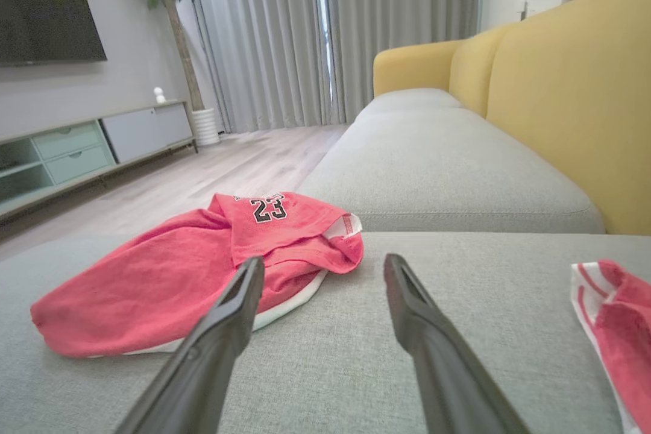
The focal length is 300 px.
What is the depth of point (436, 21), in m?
2.832
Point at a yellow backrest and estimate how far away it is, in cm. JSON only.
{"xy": [597, 88], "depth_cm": 52.1}
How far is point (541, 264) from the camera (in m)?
0.280
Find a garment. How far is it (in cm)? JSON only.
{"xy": [128, 308], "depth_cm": 23.3}
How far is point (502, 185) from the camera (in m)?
0.507
